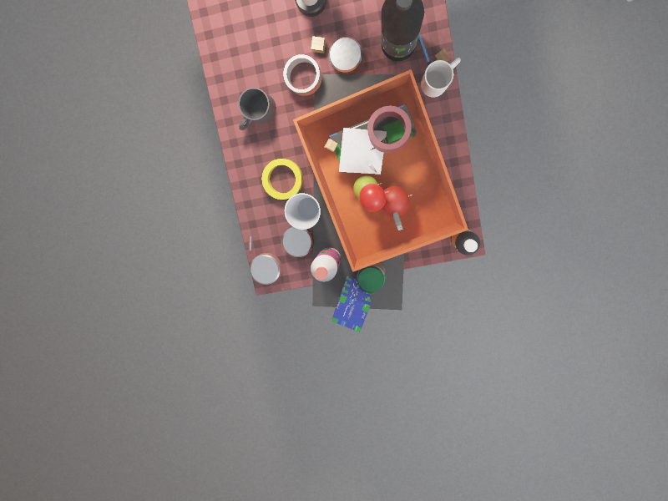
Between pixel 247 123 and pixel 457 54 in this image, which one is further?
pixel 457 54

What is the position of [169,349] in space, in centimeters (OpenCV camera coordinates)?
(-79.5, 47.7, 224.6)

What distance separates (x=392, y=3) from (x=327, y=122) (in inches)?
14.63

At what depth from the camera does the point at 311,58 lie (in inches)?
45.84

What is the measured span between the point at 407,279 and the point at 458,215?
0.95 meters

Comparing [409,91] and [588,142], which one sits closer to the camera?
[409,91]

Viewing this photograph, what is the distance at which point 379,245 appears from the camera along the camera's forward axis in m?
1.27

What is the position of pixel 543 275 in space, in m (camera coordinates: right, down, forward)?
(0.902, 0.110, 2.010)

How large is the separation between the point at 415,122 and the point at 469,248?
14.07 inches

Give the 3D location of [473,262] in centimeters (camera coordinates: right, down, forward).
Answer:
(60.9, 5.3, 203.0)

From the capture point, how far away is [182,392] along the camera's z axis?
2277mm

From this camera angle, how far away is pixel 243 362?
87.36 inches

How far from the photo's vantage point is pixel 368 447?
2228mm

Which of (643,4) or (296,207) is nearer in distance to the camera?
(296,207)

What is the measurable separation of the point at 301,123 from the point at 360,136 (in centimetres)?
16.1

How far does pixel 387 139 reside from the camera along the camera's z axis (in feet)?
3.78

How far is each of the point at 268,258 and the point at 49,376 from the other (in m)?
1.74

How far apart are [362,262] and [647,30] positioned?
5.144 ft

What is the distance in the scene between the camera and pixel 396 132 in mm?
1149

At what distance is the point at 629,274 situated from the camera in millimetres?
1973

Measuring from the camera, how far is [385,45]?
1098 millimetres
